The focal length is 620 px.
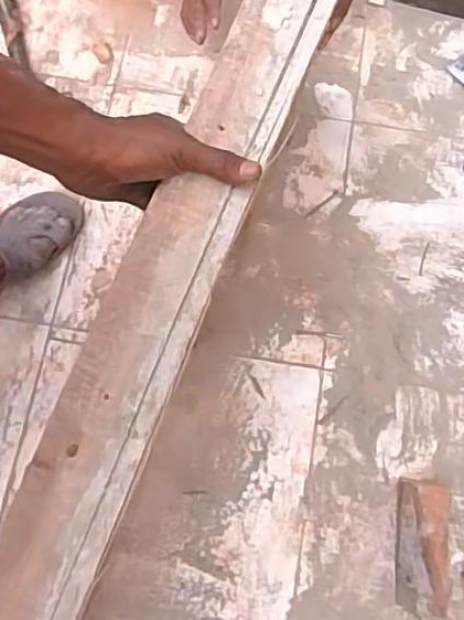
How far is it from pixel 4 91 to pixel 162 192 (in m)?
0.131

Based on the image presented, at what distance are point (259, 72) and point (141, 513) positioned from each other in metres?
0.625

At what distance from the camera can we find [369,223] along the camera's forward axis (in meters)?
0.923

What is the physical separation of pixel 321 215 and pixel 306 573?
482 millimetres

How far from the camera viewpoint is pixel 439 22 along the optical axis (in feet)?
3.151

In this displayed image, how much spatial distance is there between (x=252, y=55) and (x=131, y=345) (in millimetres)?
241

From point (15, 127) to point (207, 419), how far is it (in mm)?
585

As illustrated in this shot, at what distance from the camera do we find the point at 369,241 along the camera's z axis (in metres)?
0.917

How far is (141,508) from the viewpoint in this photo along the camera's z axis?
0.881m

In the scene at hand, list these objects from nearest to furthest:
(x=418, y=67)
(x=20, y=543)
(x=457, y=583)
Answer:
(x=20, y=543), (x=457, y=583), (x=418, y=67)

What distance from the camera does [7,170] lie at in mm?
957

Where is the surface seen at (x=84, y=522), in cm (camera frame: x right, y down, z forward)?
(-9.3, 13.0, 43.5)

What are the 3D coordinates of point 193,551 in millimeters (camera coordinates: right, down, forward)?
(-46, 300, 876)

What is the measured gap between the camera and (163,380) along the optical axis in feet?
1.463

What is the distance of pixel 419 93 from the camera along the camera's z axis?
0.948 meters

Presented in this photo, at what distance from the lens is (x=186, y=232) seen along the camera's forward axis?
0.451 metres

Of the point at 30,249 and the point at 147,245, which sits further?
the point at 30,249

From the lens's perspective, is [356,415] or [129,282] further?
[356,415]

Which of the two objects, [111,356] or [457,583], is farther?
[457,583]

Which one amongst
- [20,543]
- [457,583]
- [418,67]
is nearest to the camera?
[20,543]

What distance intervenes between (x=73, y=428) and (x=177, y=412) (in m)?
0.462

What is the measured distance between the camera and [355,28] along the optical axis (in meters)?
0.970

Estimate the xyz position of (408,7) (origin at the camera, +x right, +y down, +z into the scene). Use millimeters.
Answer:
(306, -524, 971)
